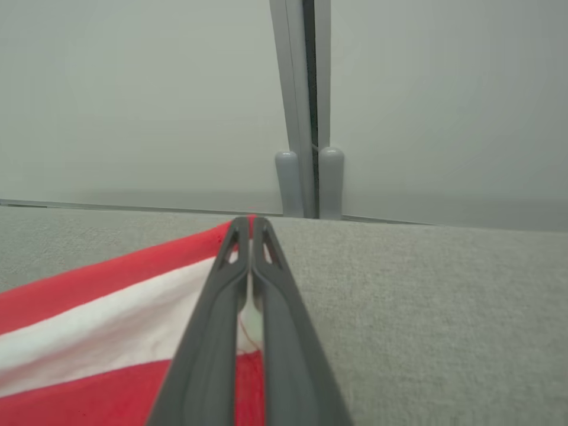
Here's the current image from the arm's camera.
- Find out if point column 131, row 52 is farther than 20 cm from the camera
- Yes
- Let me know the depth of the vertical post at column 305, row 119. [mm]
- It's roughly 422 mm from the lens.
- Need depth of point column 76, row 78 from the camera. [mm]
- Roughly 406 mm.
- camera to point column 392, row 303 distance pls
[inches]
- About 6.4 in.
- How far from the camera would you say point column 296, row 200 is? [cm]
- That's 53.5 cm.
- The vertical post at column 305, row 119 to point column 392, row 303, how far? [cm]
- Best guess: 32.1 cm.
